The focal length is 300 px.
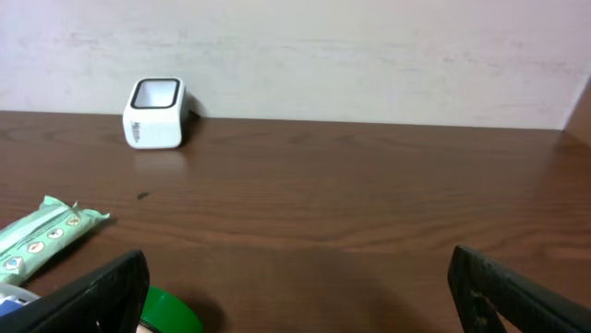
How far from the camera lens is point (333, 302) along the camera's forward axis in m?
0.268

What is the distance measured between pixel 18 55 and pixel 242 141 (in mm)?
456

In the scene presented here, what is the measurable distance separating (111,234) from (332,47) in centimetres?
44.7

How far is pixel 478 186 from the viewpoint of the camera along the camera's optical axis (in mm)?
432

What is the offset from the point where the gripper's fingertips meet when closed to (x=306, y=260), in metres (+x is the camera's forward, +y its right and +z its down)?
(0.213, 0.014, 0.063)

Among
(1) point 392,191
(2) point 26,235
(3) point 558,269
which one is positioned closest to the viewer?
(2) point 26,235

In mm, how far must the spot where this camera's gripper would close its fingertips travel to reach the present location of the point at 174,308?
141

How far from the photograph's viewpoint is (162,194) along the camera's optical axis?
39.3 cm

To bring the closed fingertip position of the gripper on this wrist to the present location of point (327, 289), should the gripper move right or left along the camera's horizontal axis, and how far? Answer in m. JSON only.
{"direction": "right", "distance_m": 0.033}

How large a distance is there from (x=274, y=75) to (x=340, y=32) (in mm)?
139

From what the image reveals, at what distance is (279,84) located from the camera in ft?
1.881

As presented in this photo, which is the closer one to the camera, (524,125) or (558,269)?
(558,269)

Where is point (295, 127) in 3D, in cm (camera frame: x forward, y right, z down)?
(58.5, 0.6, -7.4)

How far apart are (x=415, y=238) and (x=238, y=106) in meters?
0.410

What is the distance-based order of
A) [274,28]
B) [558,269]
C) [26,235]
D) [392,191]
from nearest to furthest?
[26,235], [558,269], [392,191], [274,28]

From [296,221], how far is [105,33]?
1.601ft

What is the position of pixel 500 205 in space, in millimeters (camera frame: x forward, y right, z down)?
(394, 275, 54)

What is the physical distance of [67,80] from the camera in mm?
577

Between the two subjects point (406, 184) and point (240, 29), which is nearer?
point (406, 184)

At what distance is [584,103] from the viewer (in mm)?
570

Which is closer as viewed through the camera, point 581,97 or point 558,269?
point 558,269

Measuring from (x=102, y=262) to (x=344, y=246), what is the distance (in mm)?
249

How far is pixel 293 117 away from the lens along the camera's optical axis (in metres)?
0.609

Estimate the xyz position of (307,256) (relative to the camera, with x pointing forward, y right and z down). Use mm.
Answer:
(312, 15, 95)

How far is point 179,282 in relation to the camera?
0.921ft

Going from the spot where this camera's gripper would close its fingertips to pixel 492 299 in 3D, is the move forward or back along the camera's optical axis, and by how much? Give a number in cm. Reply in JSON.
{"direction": "back", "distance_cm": 2.0}

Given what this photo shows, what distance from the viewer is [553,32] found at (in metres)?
0.517
